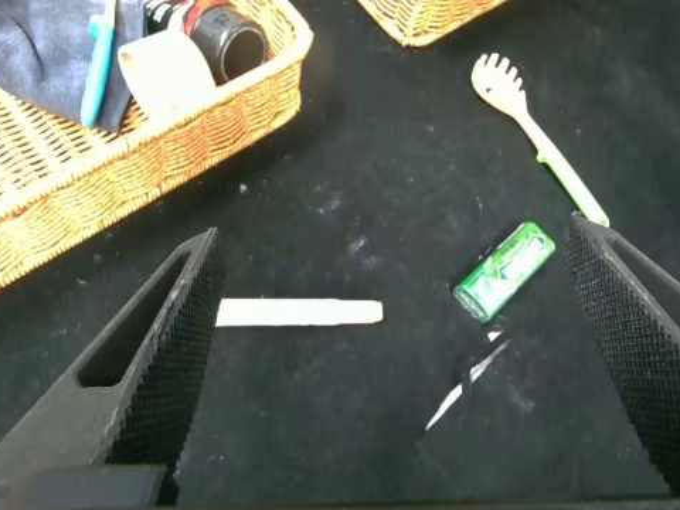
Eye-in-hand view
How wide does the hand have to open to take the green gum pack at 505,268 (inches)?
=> 1.2 in
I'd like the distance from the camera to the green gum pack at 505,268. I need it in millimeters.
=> 318 mm
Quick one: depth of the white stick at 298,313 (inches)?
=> 11.3 in
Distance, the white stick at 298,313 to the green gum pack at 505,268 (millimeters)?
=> 146 mm
